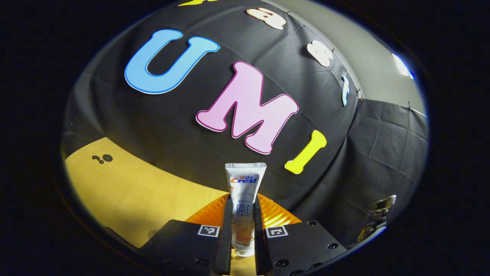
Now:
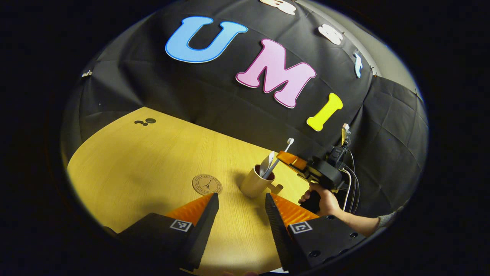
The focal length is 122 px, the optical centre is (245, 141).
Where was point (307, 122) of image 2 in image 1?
[286, 166]
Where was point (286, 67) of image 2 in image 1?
[262, 102]
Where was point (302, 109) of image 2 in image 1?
[280, 153]
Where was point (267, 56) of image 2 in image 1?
[238, 87]
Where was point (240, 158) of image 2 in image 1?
hidden
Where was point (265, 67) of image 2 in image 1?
[234, 103]
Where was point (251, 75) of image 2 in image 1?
[216, 115]
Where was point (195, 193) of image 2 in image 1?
hidden
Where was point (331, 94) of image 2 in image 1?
[314, 132]
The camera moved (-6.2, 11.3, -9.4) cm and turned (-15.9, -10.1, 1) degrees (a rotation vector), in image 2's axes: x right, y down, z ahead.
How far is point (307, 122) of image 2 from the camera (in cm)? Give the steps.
In image 1: (286, 166)
Lens distortion: too large to triangulate
Depth by eye ≈ 68.7 cm
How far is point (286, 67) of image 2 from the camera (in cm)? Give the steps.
In image 1: (262, 102)
Lens distortion: too large to triangulate
Depth by eye ≈ 47.0 cm
